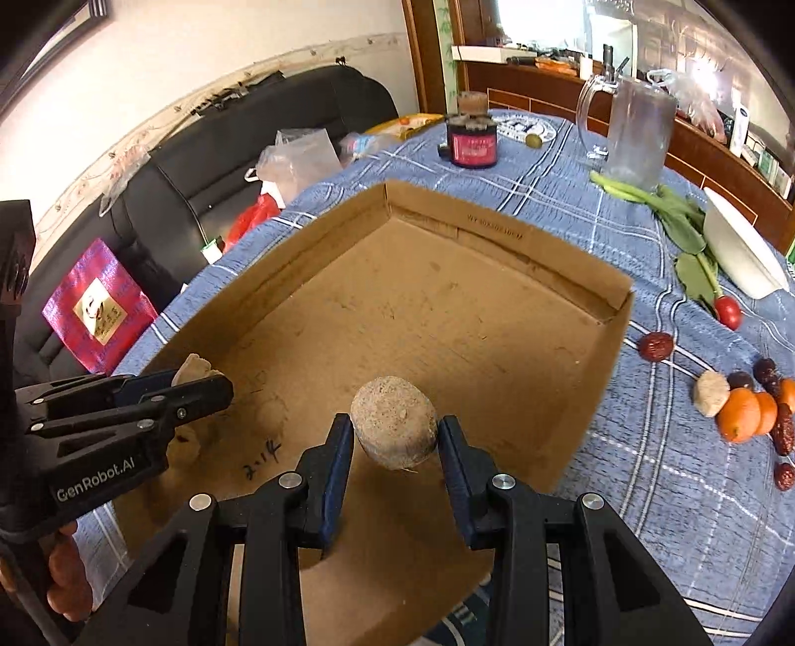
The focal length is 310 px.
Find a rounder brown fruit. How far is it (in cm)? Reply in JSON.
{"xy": [395, 420], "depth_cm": 10.4}
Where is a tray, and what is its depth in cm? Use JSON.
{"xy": [497, 234], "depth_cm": 18.7}
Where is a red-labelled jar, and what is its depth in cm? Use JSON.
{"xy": [472, 144], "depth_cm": 27.3}
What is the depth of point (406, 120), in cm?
98.7
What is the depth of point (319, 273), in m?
0.226
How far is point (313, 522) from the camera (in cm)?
6.4
